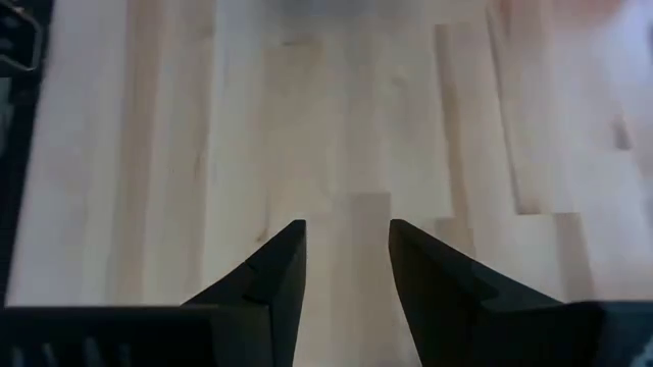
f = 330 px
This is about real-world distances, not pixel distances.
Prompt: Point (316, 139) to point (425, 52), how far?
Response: approx 11.0 cm

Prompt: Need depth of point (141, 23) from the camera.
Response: About 27.6 cm from the camera.

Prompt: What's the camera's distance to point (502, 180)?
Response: About 23.5 cm from the camera.

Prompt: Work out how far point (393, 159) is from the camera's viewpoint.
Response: That's 24.2 cm.

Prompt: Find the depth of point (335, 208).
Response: 23.7 cm or so.

